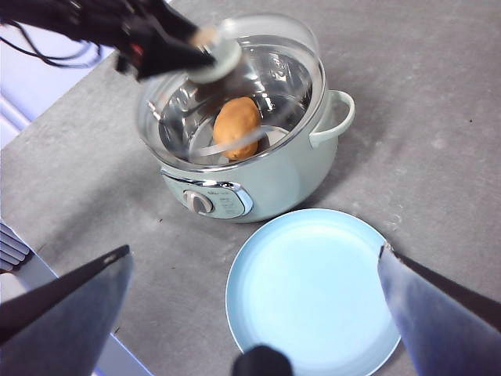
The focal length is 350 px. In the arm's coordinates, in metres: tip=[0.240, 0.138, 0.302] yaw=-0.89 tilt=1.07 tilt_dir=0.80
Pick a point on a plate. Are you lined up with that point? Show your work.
Plate: at (313, 290)
Spot straight below the gripper: below the picture
Error right in the picture ≈ 0.007 m
Error up in the picture ≈ 0.099 m
Picture right, in the arm's axes = (cos(yaw), sin(yaw)) = (cos(-0.89), sin(-0.89)) = (0.629, -0.777)
Picture up, in the arm's axes = (-sin(yaw), cos(yaw)) = (0.777, 0.629)
Move = error right × picture right + error up × picture up = 0.007 × (0.629, -0.777) + 0.099 × (0.777, 0.629) = (0.081, 0.057) m
Goal = tip + move = (0.240, 0.138) + (0.081, 0.057) = (0.321, 0.195) m
Distance to move = √(0.081² + 0.057²) = 0.099 m
Lined up (within 0.02 m)? 0.099 ≥ 0.02, so no
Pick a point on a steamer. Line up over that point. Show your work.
Steamer: at (258, 168)
Spot straight below the gripper: below the picture
Error right in the picture ≈ -0.033 m
Error up in the picture ≈ 0.190 m
Picture right, in the arm's axes = (cos(yaw), sin(yaw)) = (cos(-0.89), sin(-0.89)) = (0.629, -0.777)
Picture up, in the arm's axes = (-sin(yaw), cos(yaw)) = (0.777, 0.629)
Move = error right × picture right + error up × picture up = -0.033 × (0.629, -0.777) + 0.190 × (0.777, 0.629) = (0.127, 0.145) m
Goal = tip + move = (0.240, 0.138) + (0.127, 0.145) = (0.367, 0.283) m
Distance to move = √(0.127² + 0.145²) = 0.193 m
Already lined up (within 0.02 m)? 0.193 ≥ 0.02, so no
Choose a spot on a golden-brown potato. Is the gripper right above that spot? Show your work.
Golden-brown potato: at (236, 125)
Spot straight below the gripper: below the picture
Error right in the picture ≈ -0.065 m
Error up in the picture ≈ 0.287 m
Picture right, in the arm's axes = (cos(yaw), sin(yaw)) = (cos(-0.89), sin(-0.89)) = (0.629, -0.777)
Picture up, in the arm's axes = (-sin(yaw), cos(yaw)) = (0.777, 0.629)
Move = error right × picture right + error up × picture up = -0.065 × (0.629, -0.777) + 0.287 × (0.777, 0.629) = (0.182, 0.231) m
Goal = tip + move = (0.240, 0.138) + (0.182, 0.231) = (0.422, 0.369) m
Distance to move = √(0.182² + 0.231²) = 0.294 m
Lined up (within 0.02 m)? 0.294 ≥ 0.02, so no
